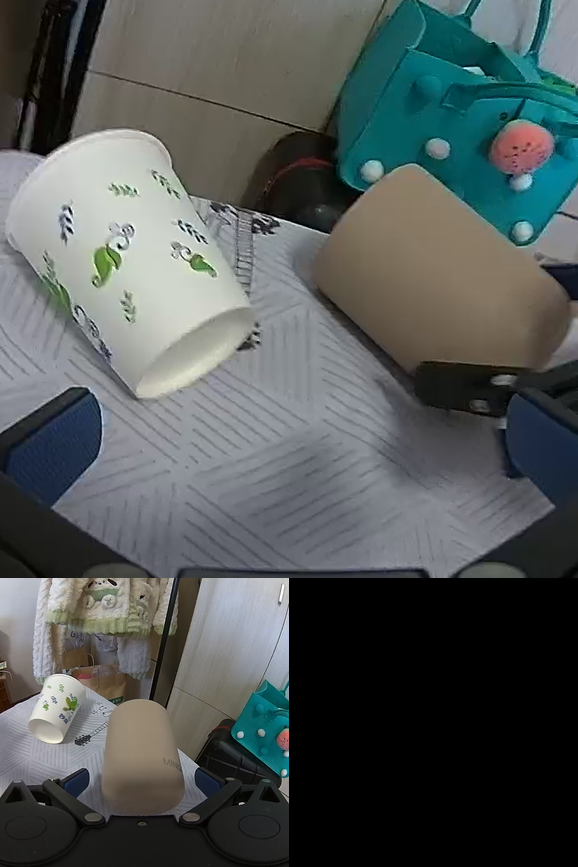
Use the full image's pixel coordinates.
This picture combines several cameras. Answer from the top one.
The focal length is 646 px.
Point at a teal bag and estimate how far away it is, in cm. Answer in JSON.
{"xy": [471, 134], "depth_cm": 70.0}
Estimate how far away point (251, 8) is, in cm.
77.3
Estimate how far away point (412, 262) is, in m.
0.267
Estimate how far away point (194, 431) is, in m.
0.224
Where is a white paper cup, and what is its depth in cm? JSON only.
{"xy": [126, 253], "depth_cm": 20.5}
